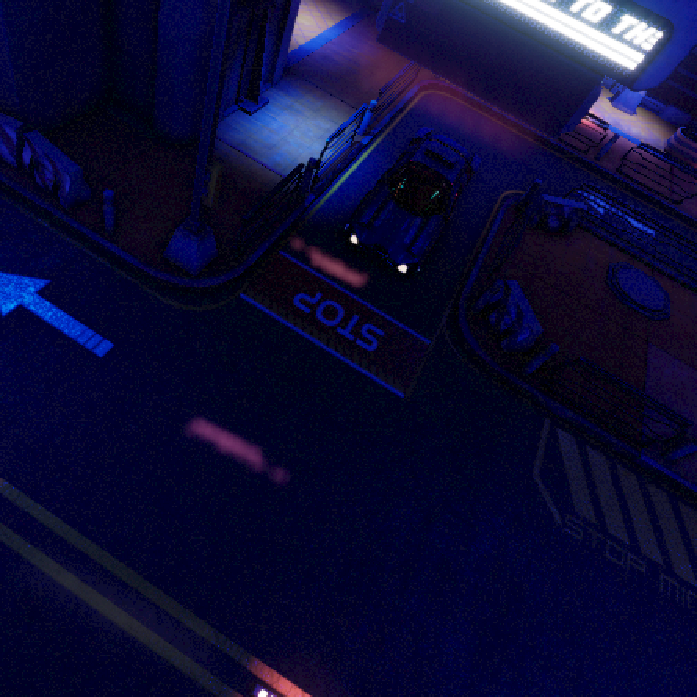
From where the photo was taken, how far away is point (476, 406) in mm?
11348

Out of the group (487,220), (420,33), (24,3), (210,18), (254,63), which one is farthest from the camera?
(487,220)

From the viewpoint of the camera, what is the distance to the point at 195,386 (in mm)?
9132

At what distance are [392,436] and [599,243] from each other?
35.1 ft

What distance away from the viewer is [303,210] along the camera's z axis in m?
12.7

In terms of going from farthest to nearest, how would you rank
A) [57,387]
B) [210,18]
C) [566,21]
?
[210,18], [57,387], [566,21]

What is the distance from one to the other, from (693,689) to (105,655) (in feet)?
32.1

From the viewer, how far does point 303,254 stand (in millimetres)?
12085

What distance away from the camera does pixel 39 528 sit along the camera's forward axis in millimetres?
6953

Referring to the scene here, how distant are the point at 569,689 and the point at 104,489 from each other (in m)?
8.16

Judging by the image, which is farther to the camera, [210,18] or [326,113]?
[326,113]

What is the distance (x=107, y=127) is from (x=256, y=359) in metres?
7.40

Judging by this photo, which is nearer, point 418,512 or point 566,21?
point 566,21

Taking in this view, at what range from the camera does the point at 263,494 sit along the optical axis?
8.51 metres

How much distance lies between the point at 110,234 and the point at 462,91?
604 inches

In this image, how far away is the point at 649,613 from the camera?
10028 mm

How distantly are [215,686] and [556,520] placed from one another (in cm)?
702

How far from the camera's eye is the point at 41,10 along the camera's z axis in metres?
9.27

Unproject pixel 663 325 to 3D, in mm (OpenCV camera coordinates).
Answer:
(8672, -678, 15238)

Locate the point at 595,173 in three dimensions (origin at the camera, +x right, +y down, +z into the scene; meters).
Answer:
(9.04, -6.56, 19.87)

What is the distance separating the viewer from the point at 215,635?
23.3 ft

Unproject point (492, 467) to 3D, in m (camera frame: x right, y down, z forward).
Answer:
(2.82, 2.39, 10.58)

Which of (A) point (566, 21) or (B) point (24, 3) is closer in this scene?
(A) point (566, 21)
